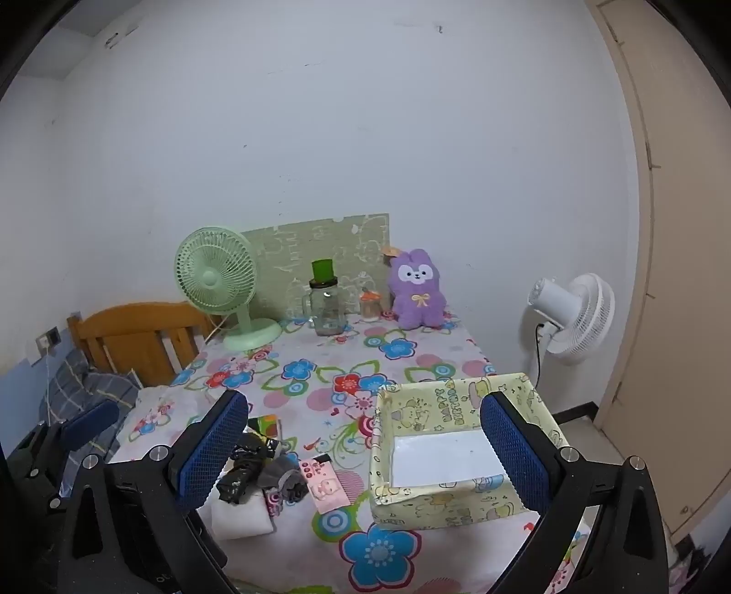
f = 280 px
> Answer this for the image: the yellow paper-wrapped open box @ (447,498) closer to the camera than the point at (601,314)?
yes
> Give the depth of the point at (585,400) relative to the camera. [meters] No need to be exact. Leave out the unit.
1.03
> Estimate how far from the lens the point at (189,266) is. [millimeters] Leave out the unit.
547
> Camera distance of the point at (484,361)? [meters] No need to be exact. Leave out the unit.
0.52
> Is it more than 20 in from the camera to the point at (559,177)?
yes
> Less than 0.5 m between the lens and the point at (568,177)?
no
